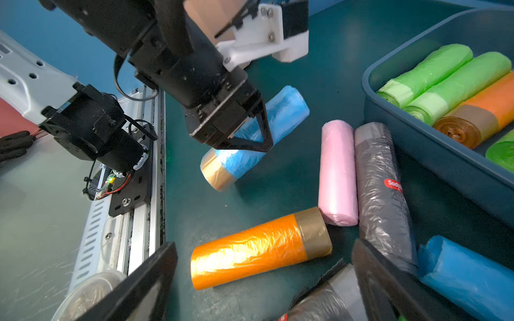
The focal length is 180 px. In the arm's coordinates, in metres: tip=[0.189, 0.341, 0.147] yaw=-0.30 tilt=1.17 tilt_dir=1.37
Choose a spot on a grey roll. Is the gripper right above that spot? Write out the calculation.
Grey roll: pixel (381, 180)
Going straight down, the gripper lands at: (288, 287)
Error right in the picture ≈ 0.111 m
Error up in the picture ≈ 0.084 m
Picture right, in the arm's axes = (cos(yaw), sin(yaw)) = (cos(-0.30), sin(-0.30)) = (0.955, -0.296)
Picture up, in the arm's axes = (-sin(yaw), cos(yaw)) = (0.296, 0.955)
Move = error right · picture right + error up · picture up = 0.111 · (0.955, -0.296) + 0.084 · (0.296, 0.955) = (0.131, 0.047) m
Target = tip + move = (0.189, 0.341) + (0.131, 0.047) = (0.320, 0.388) m
Length of the move = √(0.131² + 0.047²) = 0.139 m
Lined up (within 0.02 m)? 0.139 ≥ 0.02, so no
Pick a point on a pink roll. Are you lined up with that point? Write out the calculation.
Pink roll: pixel (338, 172)
Going straight down, the gripper lands at: (288, 287)
Error right in the picture ≈ 0.074 m
Error up in the picture ≈ 0.105 m
Picture right, in the arm's axes = (cos(yaw), sin(yaw)) = (cos(-0.30), sin(-0.30)) = (0.955, -0.296)
Picture up, in the arm's axes = (-sin(yaw), cos(yaw)) = (0.296, 0.955)
Move = error right · picture right + error up · picture up = 0.074 · (0.955, -0.296) + 0.105 · (0.296, 0.955) = (0.102, 0.078) m
Target = tip + move = (0.189, 0.341) + (0.102, 0.078) = (0.291, 0.419) m
Length of the move = √(0.102² + 0.078²) = 0.128 m
Lined up (within 0.02 m)? 0.128 ≥ 0.02, so no
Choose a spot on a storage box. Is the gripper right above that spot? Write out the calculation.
Storage box: pixel (417, 144)
Going straight down, the gripper lands at: (288, 287)
Error right in the picture ≈ 0.164 m
Error up in the picture ≈ 0.121 m
Picture right, in the arm's axes = (cos(yaw), sin(yaw)) = (cos(-0.30), sin(-0.30)) = (0.955, -0.296)
Picture up, in the arm's axes = (-sin(yaw), cos(yaw)) = (0.296, 0.955)
Move = error right · picture right + error up · picture up = 0.164 · (0.955, -0.296) + 0.121 · (0.296, 0.955) = (0.192, 0.067) m
Target = tip + move = (0.189, 0.341) + (0.192, 0.067) = (0.381, 0.408) m
Length of the move = √(0.192² + 0.067²) = 0.203 m
Lined up (within 0.02 m)? 0.203 ≥ 0.02, so no
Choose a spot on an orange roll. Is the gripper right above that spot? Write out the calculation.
Orange roll: pixel (250, 250)
Going straight down, the gripper lands at: (288, 287)
Error right in the picture ≈ -0.034 m
Error up in the picture ≈ 0.027 m
Picture right, in the arm's axes = (cos(yaw), sin(yaw)) = (cos(-0.30), sin(-0.30)) = (0.955, -0.296)
Picture up, in the arm's axes = (-sin(yaw), cos(yaw)) = (0.296, 0.955)
Move = error right · picture right + error up · picture up = -0.034 · (0.955, -0.296) + 0.027 · (0.296, 0.955) = (-0.024, 0.036) m
Target = tip + move = (0.189, 0.341) + (-0.024, 0.036) = (0.165, 0.377) m
Length of the move = √((-0.024)² + 0.036²) = 0.043 m
Lined up (within 0.02 m)? 0.043 ≥ 0.02, so no
